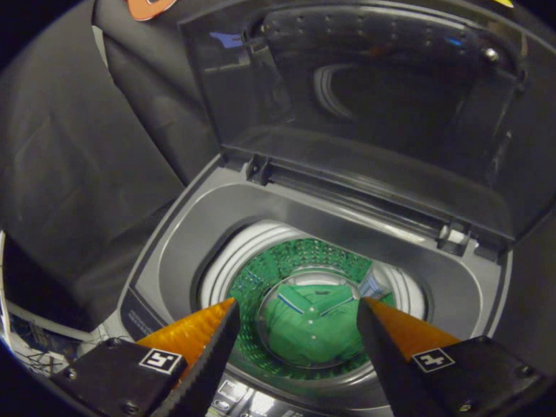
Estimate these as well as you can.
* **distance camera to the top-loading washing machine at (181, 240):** 26.5cm
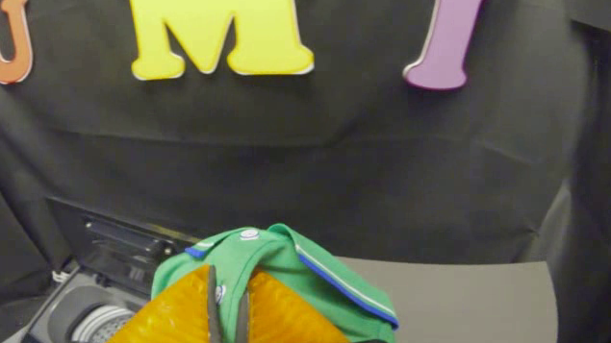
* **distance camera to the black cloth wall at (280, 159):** 65.0cm
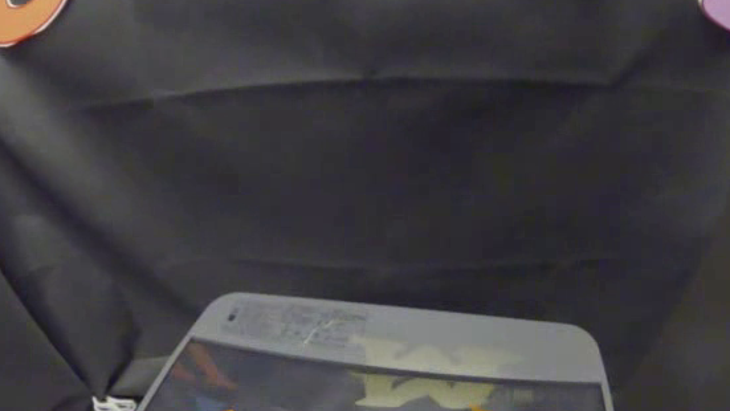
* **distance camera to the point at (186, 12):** 38.5cm
